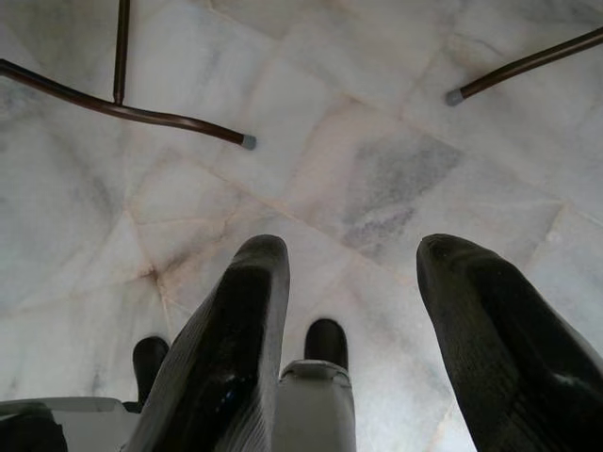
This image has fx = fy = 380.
Q1. Find the distance between point (456, 271) and the camera.
A1. That's 7.6cm.

Q2. How far away does point (356, 135) sit from the point where this was shot?
A2. Approximately 69.6cm.

Q3. Measure how much further back point (53, 142) is relative to point (591, 288).
A3. Roughly 18.8cm.

Q4. Let me know whether point (379, 352) is farther from the camera than 30cm. True or false?
A4. True

Q5. How far off is point (103, 225) from whoever took this picture?
A5. Estimated at 72.6cm.

Q6. Please tell me the depth of point (140, 168) as seen from the camera.
A6. Approximately 74.0cm.

